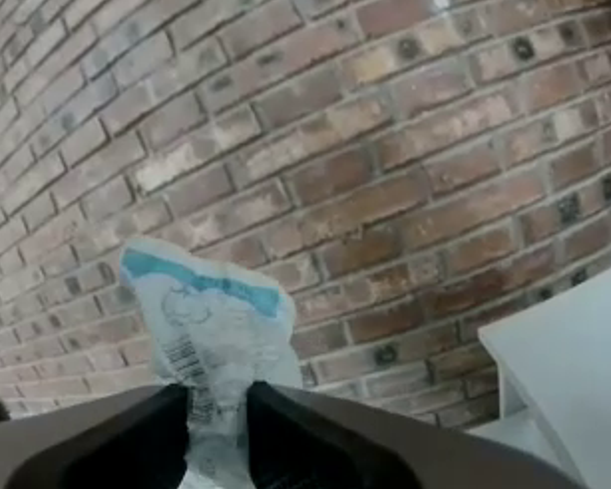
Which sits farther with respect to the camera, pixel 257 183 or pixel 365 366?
pixel 365 366

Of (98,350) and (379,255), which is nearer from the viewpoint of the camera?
(379,255)

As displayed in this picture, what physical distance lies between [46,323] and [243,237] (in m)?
0.549

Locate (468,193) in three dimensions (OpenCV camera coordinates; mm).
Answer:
(235, -69, 428)

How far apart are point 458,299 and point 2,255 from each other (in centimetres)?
95.8

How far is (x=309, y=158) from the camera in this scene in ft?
1.394

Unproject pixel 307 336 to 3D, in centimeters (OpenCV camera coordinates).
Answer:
(0.7, 15.1, 49.2)

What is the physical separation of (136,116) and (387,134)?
15.25 inches

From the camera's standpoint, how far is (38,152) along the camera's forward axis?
1.400ft

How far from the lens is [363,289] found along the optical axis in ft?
1.533

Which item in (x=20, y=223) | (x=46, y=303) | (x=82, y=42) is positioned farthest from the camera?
(x=46, y=303)

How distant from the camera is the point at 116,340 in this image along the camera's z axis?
0.522 metres

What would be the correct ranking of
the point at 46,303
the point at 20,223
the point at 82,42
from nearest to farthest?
the point at 82,42 < the point at 20,223 < the point at 46,303

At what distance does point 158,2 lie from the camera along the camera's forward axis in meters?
0.362

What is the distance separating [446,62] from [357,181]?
21.2 centimetres

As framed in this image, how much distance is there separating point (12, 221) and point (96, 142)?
32.4cm

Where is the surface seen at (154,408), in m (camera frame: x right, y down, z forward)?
(-0.043, 0.051, 0.077)

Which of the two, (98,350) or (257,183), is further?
(98,350)

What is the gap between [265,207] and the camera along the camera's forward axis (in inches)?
17.46

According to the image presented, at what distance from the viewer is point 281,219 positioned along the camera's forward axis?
1.467 ft

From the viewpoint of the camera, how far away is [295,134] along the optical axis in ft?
1.365

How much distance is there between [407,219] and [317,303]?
181 mm

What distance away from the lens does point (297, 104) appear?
0.406 m
